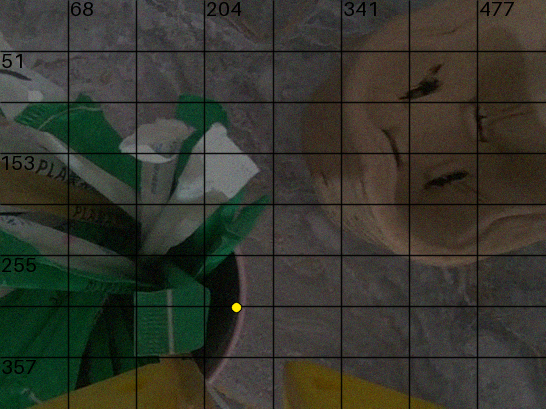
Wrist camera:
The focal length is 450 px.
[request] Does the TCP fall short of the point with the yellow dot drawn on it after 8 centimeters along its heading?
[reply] nope
